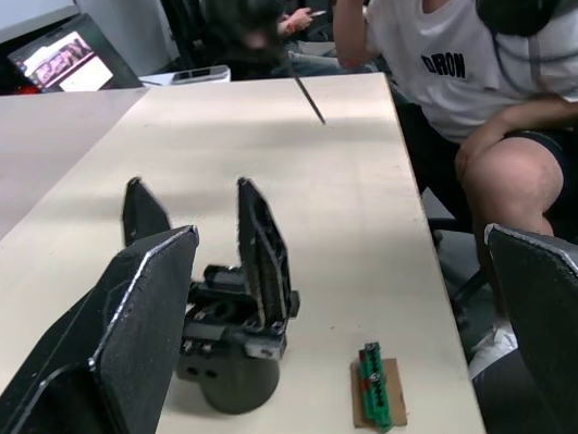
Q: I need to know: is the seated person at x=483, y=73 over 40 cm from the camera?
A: Yes
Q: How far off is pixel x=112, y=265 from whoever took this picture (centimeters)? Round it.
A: 8
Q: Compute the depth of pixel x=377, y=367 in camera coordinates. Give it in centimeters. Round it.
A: 24
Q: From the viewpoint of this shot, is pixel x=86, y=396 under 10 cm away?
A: Yes
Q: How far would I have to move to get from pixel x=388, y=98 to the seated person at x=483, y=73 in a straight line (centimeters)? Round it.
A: 19
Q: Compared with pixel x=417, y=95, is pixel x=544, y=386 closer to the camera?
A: Yes
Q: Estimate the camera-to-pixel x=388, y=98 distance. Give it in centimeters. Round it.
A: 80
